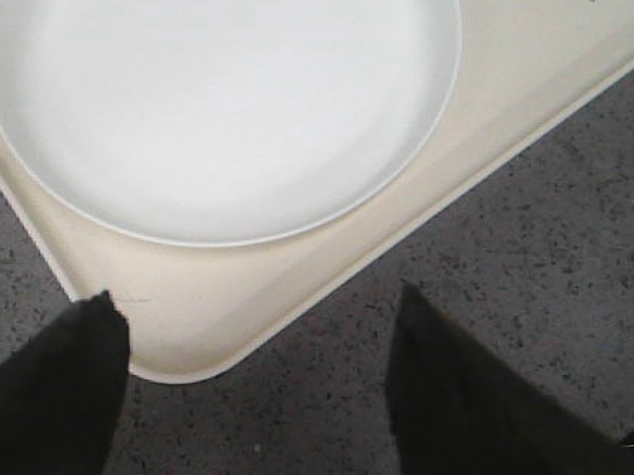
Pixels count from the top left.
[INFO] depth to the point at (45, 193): 0.27 m
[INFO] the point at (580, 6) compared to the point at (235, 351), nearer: The point at (235, 351)
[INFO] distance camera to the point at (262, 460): 0.24 m
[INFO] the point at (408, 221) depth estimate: 0.27 m
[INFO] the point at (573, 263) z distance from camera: 0.27 m
